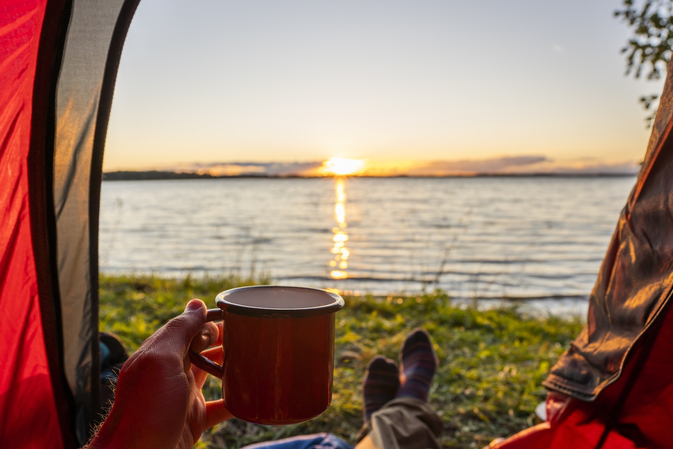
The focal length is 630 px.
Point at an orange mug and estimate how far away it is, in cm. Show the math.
Pixel: (275, 352)
Endpoints: (267, 424), (281, 286)
Span in pixels = sqrt((281 - 267)**2 + (424 - 286)**2) = 139 px
Physical span ~ 8.5 cm
Depth = focal length * physical span / span in pixels = 630 * 8.5 / 139 = 38.5 cm
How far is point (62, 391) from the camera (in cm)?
54.5
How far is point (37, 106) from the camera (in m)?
0.494
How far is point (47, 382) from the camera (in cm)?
53.6
